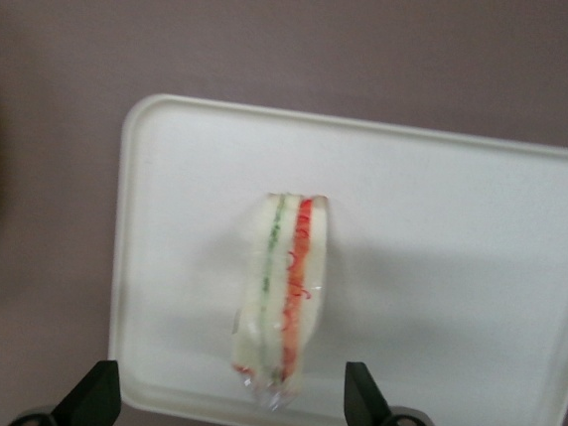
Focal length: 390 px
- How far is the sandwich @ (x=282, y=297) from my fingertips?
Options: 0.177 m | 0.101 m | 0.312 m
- 0.101 m
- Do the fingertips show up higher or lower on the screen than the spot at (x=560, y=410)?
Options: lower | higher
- higher
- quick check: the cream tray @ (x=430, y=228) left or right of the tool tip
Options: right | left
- right
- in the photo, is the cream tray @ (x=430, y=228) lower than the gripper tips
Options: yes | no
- no
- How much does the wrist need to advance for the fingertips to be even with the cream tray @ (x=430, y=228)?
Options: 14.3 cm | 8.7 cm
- 14.3 cm
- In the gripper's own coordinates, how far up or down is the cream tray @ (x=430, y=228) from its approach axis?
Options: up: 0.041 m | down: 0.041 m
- up: 0.041 m
